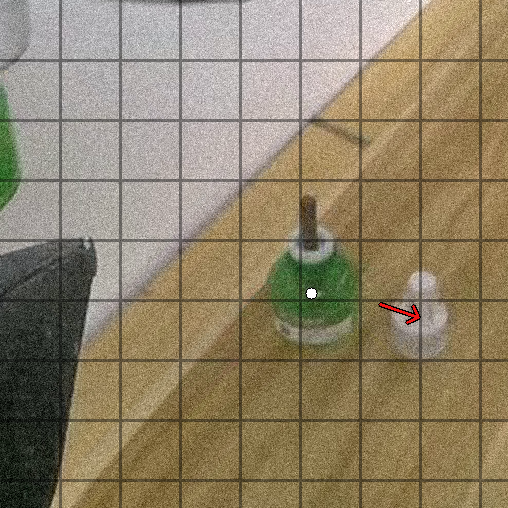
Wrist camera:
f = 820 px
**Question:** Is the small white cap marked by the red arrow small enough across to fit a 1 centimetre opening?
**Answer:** No.

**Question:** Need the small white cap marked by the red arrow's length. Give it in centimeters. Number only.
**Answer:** 4.3

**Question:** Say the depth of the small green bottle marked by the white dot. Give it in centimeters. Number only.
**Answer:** 38.7

